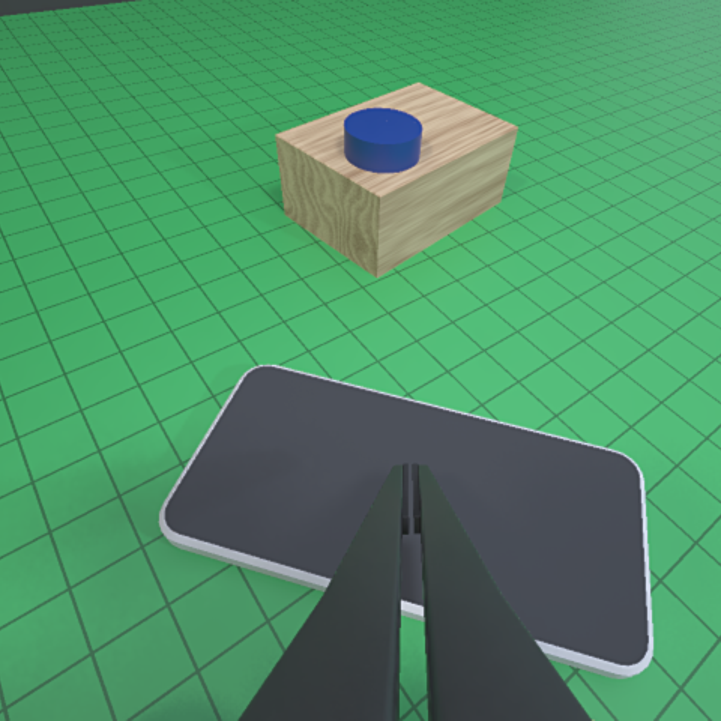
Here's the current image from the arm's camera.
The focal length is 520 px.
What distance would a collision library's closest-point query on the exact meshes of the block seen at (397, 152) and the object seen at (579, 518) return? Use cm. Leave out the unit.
7.1
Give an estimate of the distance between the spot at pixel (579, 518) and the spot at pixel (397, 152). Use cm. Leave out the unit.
16.3
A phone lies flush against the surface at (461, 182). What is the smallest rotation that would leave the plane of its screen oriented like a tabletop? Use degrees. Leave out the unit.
90
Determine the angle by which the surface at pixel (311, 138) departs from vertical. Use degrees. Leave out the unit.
90
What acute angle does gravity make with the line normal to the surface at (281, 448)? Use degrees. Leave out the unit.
0
